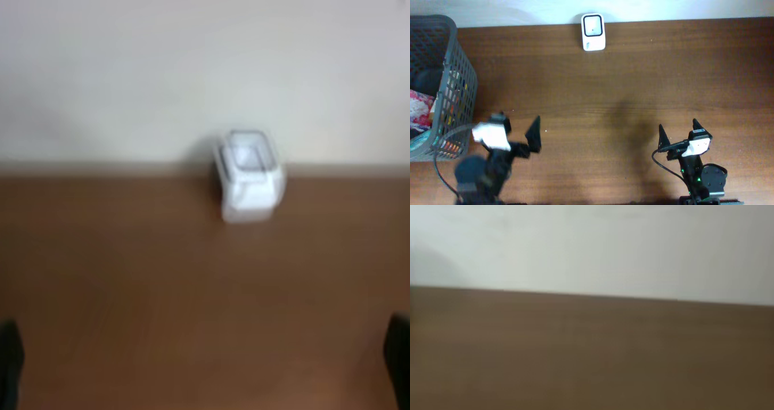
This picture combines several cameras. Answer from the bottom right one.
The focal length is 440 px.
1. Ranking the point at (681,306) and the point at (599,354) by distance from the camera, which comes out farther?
the point at (681,306)
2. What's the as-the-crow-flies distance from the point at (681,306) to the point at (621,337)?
approximately 13.3 cm
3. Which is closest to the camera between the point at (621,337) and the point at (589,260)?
the point at (621,337)
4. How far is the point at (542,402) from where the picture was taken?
approximately 40.1 cm
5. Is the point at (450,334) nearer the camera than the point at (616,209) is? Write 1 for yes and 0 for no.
1
